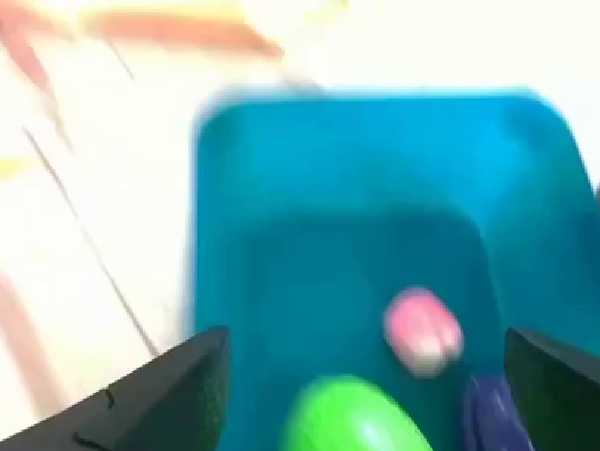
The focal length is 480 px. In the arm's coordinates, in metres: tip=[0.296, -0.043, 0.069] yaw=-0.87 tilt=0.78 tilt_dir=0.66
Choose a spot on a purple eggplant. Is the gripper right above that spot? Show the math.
Purple eggplant: pixel (504, 450)
Going straight down, the gripper lands at: (360, 388)
Error right in the picture: about 0.053 m
Error up in the picture: about -0.018 m
Picture right, in the arm's axes = (cos(yaw), sin(yaw)) = (cos(-0.87), sin(-0.87)) = (0.645, -0.764)
Picture up, in the arm's axes = (-sin(yaw), cos(yaw)) = (0.764, 0.645)
Move = error right * picture right + error up * picture up = 0.053 * (0.645, -0.764) + (-0.018) * (0.764, 0.645) = (0.020, -0.052) m
Goal = tip + move = (0.296, -0.043) + (0.020, -0.052) = (0.316, -0.095) m
Distance to move = sqrt(0.020^2 + (-0.052)^2) = 0.056 m
Lined up (within 0.02 m)? 0.056 >= 0.02, so no
